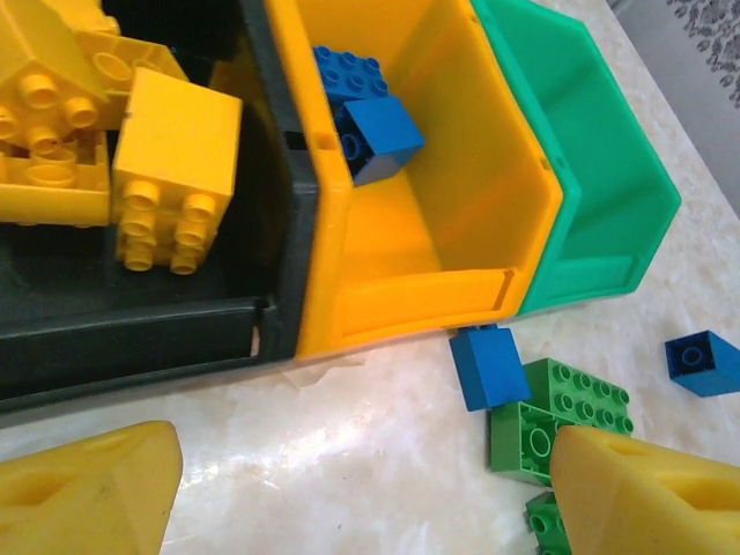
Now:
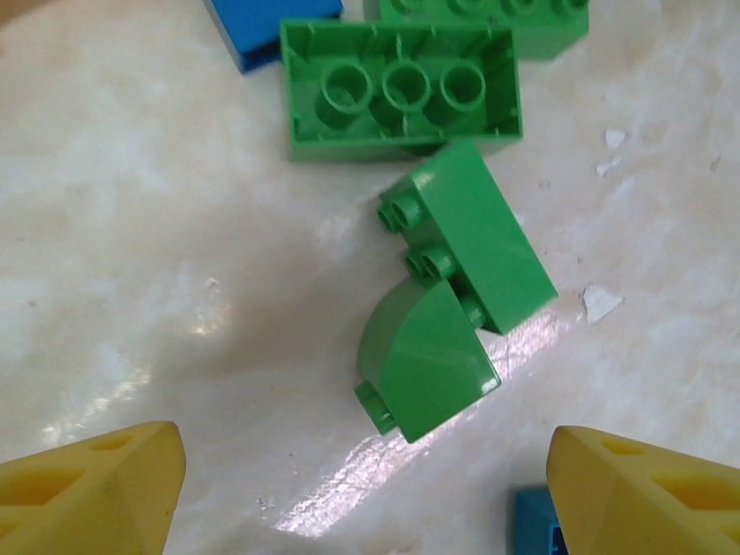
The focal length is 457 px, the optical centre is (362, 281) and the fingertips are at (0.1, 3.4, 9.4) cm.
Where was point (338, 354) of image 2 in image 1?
out of view
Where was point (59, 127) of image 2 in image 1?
[379, 414]
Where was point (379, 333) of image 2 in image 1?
out of view
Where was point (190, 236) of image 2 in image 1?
[430, 502]
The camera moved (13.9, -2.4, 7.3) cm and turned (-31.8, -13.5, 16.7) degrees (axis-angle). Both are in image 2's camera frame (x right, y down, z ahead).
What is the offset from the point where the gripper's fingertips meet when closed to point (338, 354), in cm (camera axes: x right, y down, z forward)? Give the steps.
In image 1: out of view, so can't triangulate
Estimated depth ≈ 14.0 cm
Right of the camera = (x − centre x) × depth / focal length = (338 − 362) × 14.0 / 457 = -0.7 cm
Down from the camera = (y − centre y) × depth / focal length = (354 − 281) × 14.0 / 457 = 2.2 cm
Offset = (right, down, depth) − fingertips = (-0.7, 2.2, 14.0) − (0.1, 3.4, 9.4) = (-0.8, -1.2, 4.6) cm
Between the fingers? no
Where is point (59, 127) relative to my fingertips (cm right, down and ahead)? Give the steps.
In image 1: (379, 414)
Lens distortion: small
With the camera's turn undone = (379, 414) rotated by (31.8, 13.5, -16.7) degrees = (492, 128)
Parallax in x = 492 − 59 = 433 px
Pixels from centre = 492 − 362 = 130 px
Depth = (focal length × move right − pixels from centre × move ahead) / parallax = (457 × 13.9 − 130 × 7.3) / 433 = (6352.3 − 949) / 433 = 5403.3 / 433 = 12.5 cm
Right of the camera = (x − centre x) × depth / focal length = (59 − 362) × 12.5 / 457 = -8.3 cm
Down from the camera = (y − centre y) × depth / focal length = (127 − 281) × 12.5 / 457 = -4.2 cm
Offset = (right, down, depth) − fingertips = (-8.3, -4.2, 12.5) − (0.1, 3.4, 9.4) = (-8.4, -7.6, 3.1) cm
Between the fingers? no
